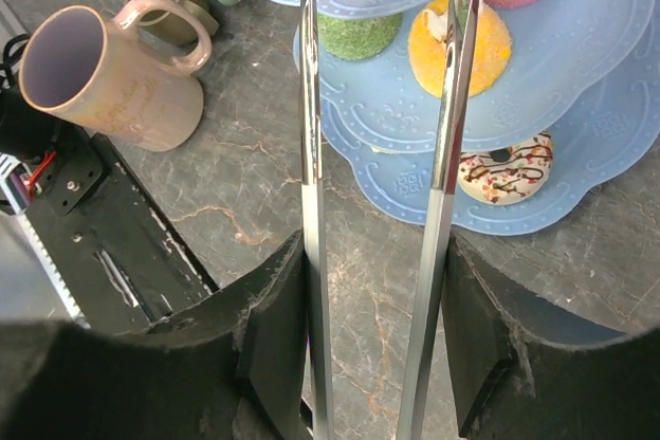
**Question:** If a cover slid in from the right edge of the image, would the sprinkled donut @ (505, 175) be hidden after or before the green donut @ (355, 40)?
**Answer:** Before

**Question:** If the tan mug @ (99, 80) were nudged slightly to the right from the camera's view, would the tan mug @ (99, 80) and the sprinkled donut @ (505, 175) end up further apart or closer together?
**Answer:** Closer together

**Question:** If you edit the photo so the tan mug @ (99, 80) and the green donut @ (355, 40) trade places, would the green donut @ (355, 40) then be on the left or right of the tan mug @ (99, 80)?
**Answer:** Left

